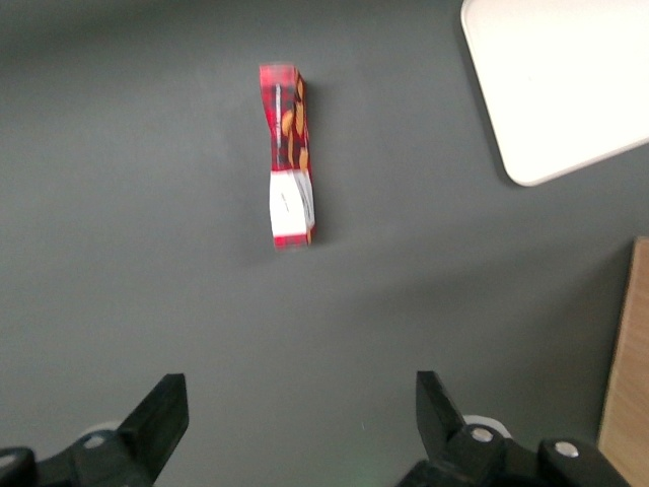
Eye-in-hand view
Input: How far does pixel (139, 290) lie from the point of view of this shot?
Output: approx. 24 in
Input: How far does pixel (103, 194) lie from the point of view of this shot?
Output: approx. 22 in
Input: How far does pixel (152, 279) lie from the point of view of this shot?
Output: approx. 23 in
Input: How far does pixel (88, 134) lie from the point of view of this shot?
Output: approx. 22 in
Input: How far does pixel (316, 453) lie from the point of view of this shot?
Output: approx. 26 in
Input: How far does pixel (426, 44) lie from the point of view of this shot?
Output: approx. 21 in
